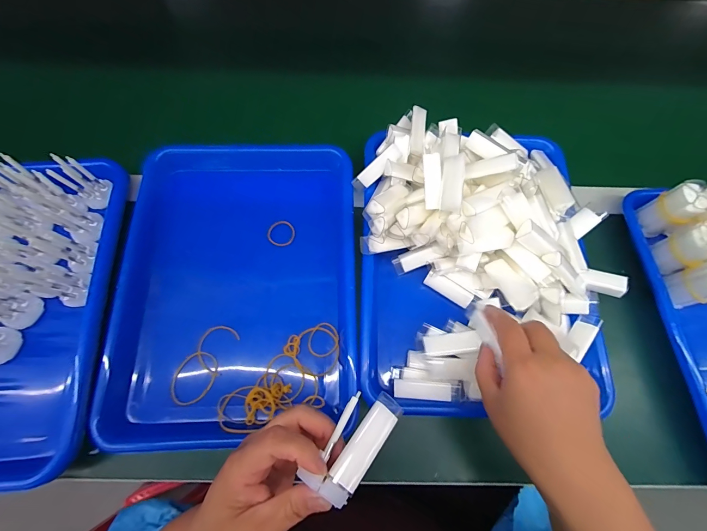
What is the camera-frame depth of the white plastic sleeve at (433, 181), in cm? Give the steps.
Opposite edges: (431, 153), (434, 210)
Actual span across the view ≈ 5.8 cm
Span in pixels = √((434 − 431)² + (210 − 153)²) = 57 px
Focal length ≈ 330 px
Distance = focal length × actual span / span in pixels = 330 × 5.8 / 57 = 33.6 cm
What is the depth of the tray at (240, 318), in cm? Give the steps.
Opposite edges: (222, 146), (222, 447)
Actual span across the view ≈ 34.4 cm
Span in pixels = 447 − 146 = 301 px
Distance = focal length × actual span / span in pixels = 330 × 34.4 / 301 = 37.7 cm
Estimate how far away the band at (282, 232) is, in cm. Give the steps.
Opposite edges: (266, 233), (295, 233)
Actual span across the view ≈ 3.6 cm
Span in pixels = 295 − 266 = 29 px
Distance = focal length × actual span / span in pixels = 330 × 3.6 / 29 = 41.0 cm
